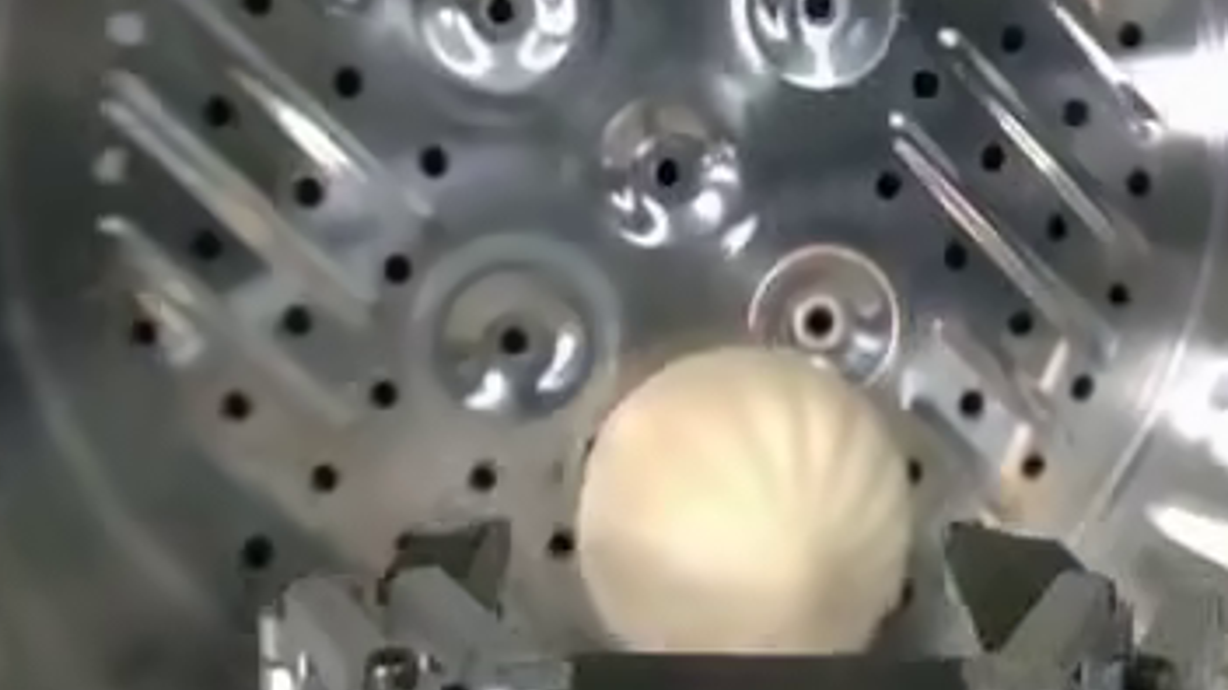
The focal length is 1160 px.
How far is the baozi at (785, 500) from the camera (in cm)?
25.3
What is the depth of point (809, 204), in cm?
27.2
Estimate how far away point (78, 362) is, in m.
0.24
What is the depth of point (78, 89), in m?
0.23
